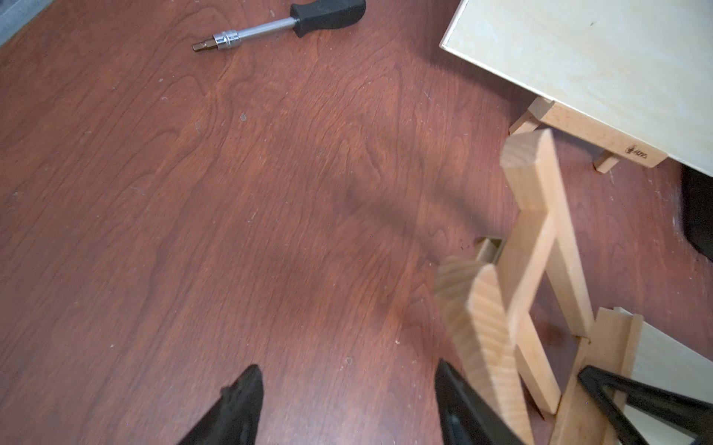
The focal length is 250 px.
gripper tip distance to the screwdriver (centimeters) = 29.8
